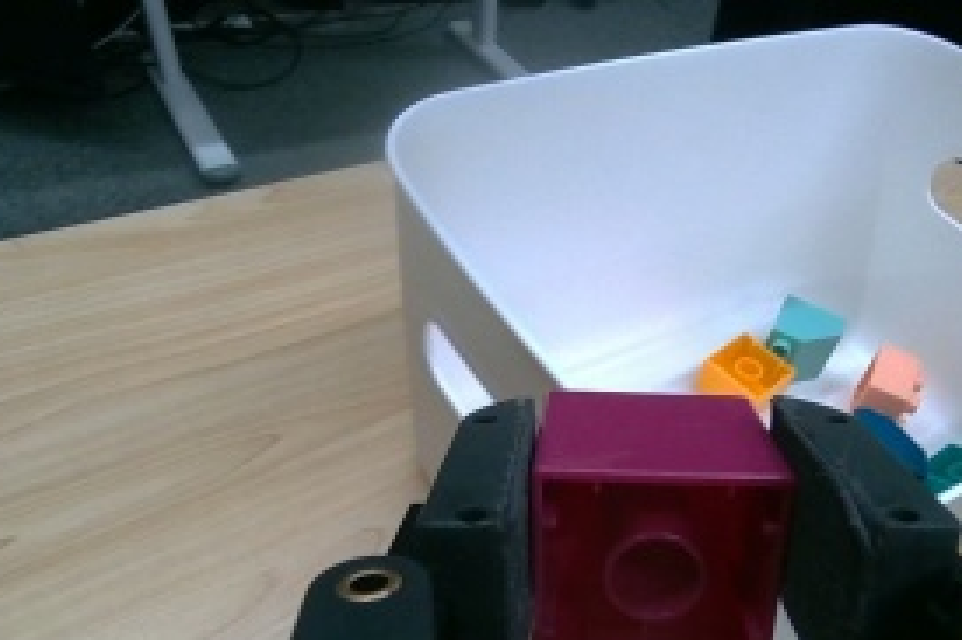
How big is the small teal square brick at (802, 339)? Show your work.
Real span ≈ 2.9 cm
Opposite edges: (790, 363), (817, 310)
Apparent span = √((817 − 790)² + (363 − 310)²) = 59 px
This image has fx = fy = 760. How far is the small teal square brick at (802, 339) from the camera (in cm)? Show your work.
Distance from the camera = focal length × real span ÷ apparent span = 760 × 2.9 ÷ 59 = 37.4 cm
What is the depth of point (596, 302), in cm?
33.9
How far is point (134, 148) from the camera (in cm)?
149.6
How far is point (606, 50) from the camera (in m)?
2.13
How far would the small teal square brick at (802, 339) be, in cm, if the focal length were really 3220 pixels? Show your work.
Distance from the camera = focal length × real span ÷ apparent span = 3220 × 2.9 ÷ 59 = 158.3 cm
